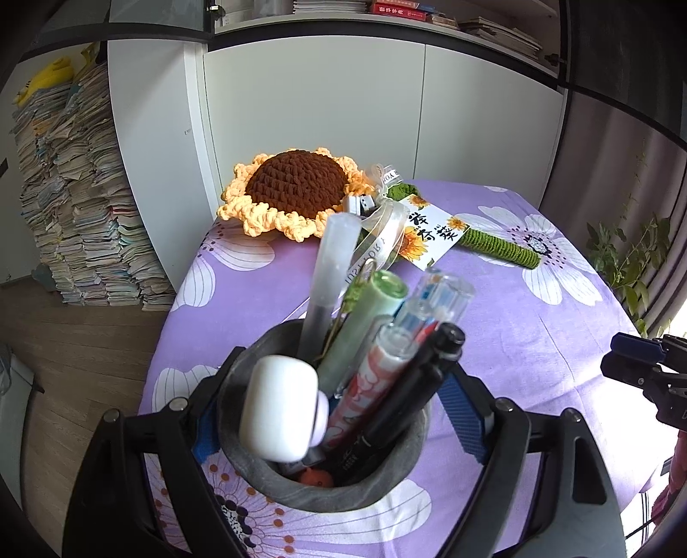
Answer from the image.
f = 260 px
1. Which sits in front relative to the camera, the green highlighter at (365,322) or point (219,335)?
green highlighter at (365,322)
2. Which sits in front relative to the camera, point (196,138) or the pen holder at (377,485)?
pen holder at (377,485)
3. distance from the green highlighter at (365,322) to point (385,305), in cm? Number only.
0.8
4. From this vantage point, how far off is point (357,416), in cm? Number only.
7.4
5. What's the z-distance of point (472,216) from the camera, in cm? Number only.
36.9
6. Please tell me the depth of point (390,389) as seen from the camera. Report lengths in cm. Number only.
6.4
